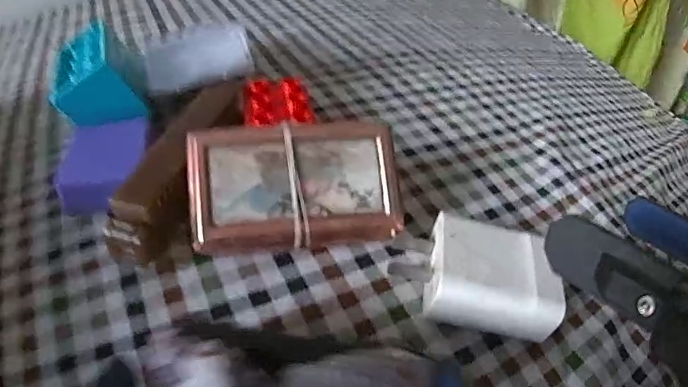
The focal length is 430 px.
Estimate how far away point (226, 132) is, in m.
0.141
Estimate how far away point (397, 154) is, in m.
0.195
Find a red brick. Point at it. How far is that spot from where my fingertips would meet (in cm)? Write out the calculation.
Where the fingertips would meet: at (280, 359), depth ≈ 13.1 cm
Red brick: at (278, 101), depth ≈ 18.4 cm
Ahead = object depth − fingertip depth = 18.4 − 13.1 = 5.3 cm
Right of the fingertips ≈ -0.1 cm
Down from the fingertips ≈ -10.0 cm
Distance = √(ahead² + right² + down²) = √(5.3² + (-0.1)² + (-10.0)²) = 11.3 cm
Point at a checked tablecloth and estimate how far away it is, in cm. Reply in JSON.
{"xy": [435, 84], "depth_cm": 24.6}
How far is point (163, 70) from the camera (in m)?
0.180
